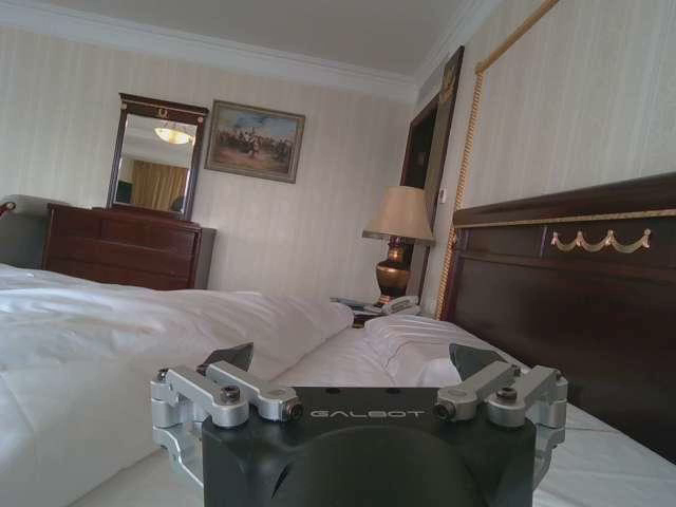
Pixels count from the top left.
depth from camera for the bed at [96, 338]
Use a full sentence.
The estimated depth of the bed at [96, 338] from the camera is 0.65 metres.
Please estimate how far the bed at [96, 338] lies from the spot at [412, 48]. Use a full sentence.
The actual distance between the bed at [96, 338] and the spot at [412, 48] is close to 3.22 metres.
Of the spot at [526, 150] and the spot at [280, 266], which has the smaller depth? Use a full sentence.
From the camera's viewpoint, the closer of the spot at [526, 150] and the spot at [280, 266] is the spot at [526, 150].
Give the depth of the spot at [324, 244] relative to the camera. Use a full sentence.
The spot at [324, 244] sits 3.74 metres from the camera.
